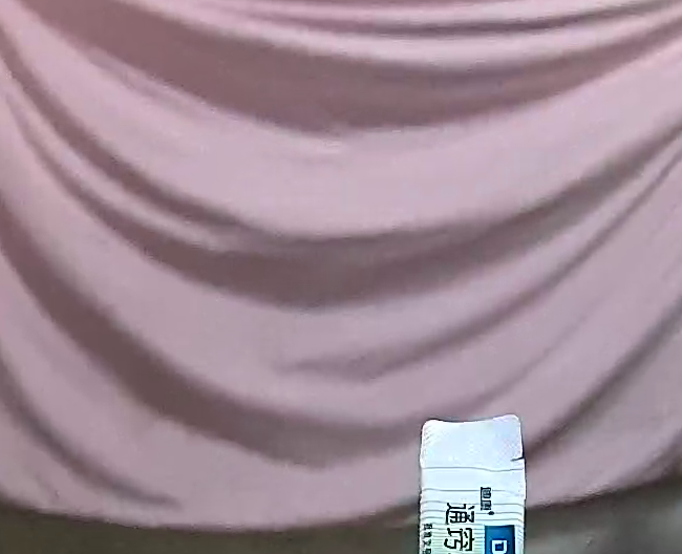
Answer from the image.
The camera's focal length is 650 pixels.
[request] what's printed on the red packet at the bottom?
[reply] It's white, not red; Chinese characters and a blue logo.
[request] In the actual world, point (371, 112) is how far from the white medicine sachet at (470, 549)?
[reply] 92.9cm
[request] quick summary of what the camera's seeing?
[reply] A pink cloth hanging in curved folds, with a white packet printed with Chinese characters poking in at the bottom edge.
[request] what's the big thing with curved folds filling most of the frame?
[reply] draped pink fabric
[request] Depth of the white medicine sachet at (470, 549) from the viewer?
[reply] 10.8cm
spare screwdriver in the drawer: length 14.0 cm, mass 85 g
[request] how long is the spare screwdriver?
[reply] The spare screwdriver is 14.0 cm long.
